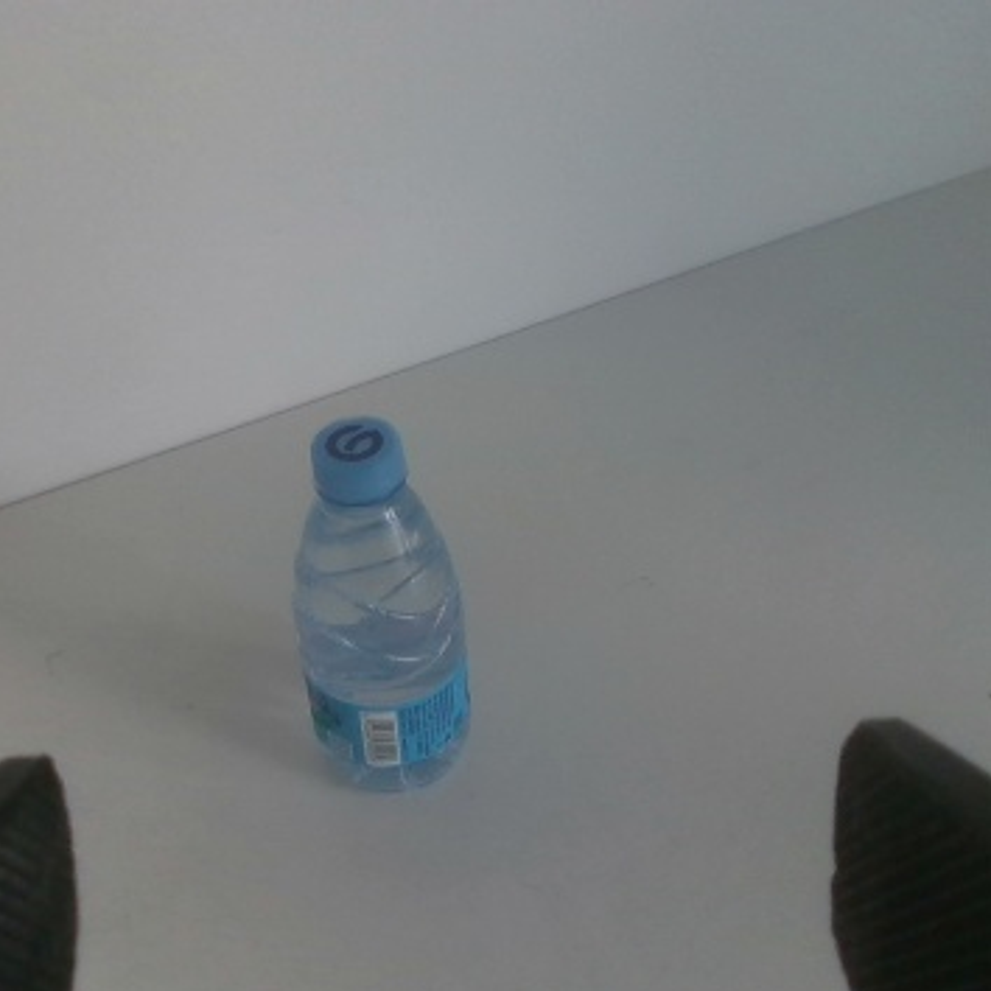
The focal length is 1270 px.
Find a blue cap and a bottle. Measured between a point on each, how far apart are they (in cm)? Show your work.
Blue cap: at (359, 460), depth: about 42.2 cm
Bottle: at (379, 600), depth: about 44.7 cm
Difference across the image: about 4.9 cm
Depth difference = 44.7 - 42.2 = 2.5 cm
Straight-line distance = sqrt(difference across the image^2 + depth difference^2) = sqrt(4.9^2 + 2.5^2) = 5.5 cm
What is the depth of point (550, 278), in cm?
74.5
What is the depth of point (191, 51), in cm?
56.9
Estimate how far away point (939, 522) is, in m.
0.609
